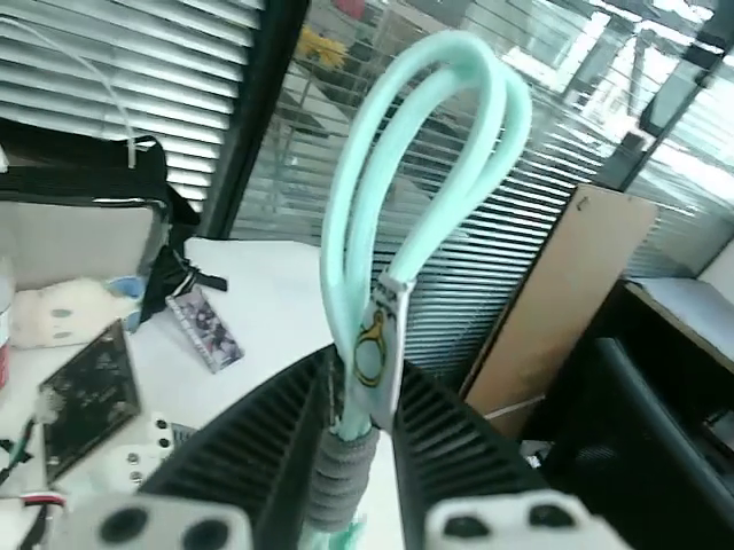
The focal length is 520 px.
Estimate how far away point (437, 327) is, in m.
1.19
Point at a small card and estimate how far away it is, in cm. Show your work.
Pixel: (215, 343)
Opposite edges: (184, 295), (229, 365)
Size in pixels = √((229 - 184)² + (365 - 295)²) = 83 px
Actual size ≈ 9.5 cm
Distance from the camera = focal length × actual size / size in pixels = 520 × 9.5 / 83 = 59.5 cm
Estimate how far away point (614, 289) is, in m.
1.35
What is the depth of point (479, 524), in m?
0.08
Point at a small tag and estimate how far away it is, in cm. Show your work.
Pixel: (381, 340)
Opposite edges: (371, 415), (390, 277)
Size in pixels = √((390 - 371)² + (415 - 277)²) = 139 px
Actual size ≈ 3.3 cm
Distance from the camera = focal length × actual size / size in pixels = 520 × 3.3 / 139 = 12.3 cm
